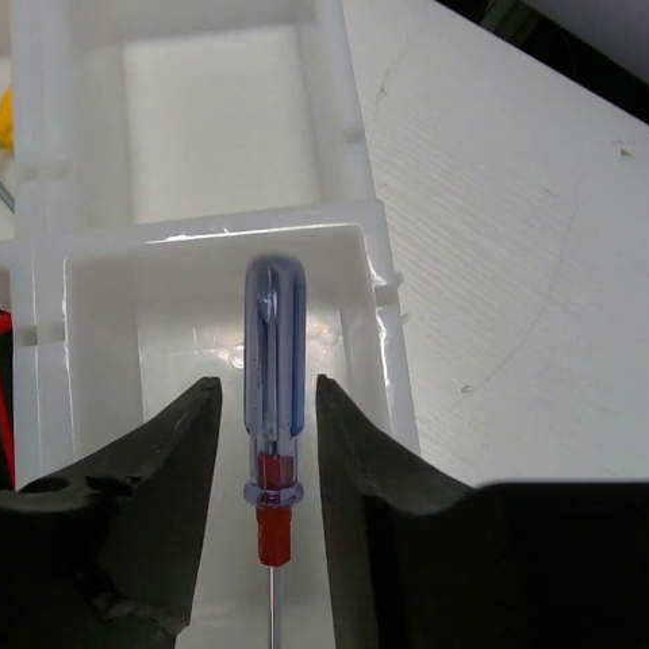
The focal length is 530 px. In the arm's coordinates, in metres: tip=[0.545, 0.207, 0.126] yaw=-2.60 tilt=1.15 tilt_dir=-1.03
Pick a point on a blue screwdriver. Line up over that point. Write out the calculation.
Blue screwdriver: at (273, 352)
Spot straight below the gripper: (267, 391)
Gap right in the image ≈ 0.002 m
Gap up in the image ≈ 0.008 m
Image right, in the arm's axes = (cos(yaw), sin(yaw)) = (cos(-2.60), sin(-2.60)) = (-0.857, -0.516)
Image up, in the arm's axes = (-sin(yaw), cos(yaw)) = (0.516, -0.857)
Move = gap right × image right + gap up × image up = 0.002 × (-0.857, -0.516) + 0.008 × (0.516, -0.857) = (0.002, -0.008) m
Goal = tip + move = (0.545, 0.207) + (0.002, -0.008) = (0.547, 0.199) m
Length of the move = √(0.002² + (-0.008)²) = 0.008 m
Lined up before moving (within 0.02 m)? 0.008 < 0.02, so yes
